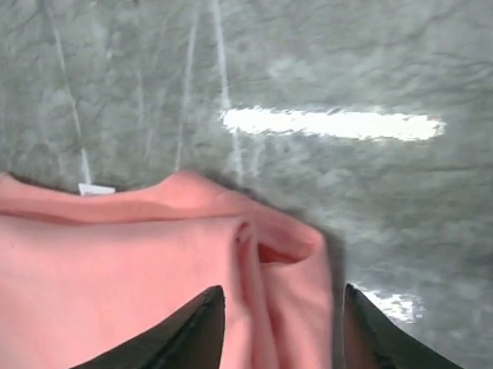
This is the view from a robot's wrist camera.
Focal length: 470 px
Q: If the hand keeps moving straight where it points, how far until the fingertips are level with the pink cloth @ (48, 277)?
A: 0.048 m.
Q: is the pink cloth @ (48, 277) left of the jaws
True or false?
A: True.
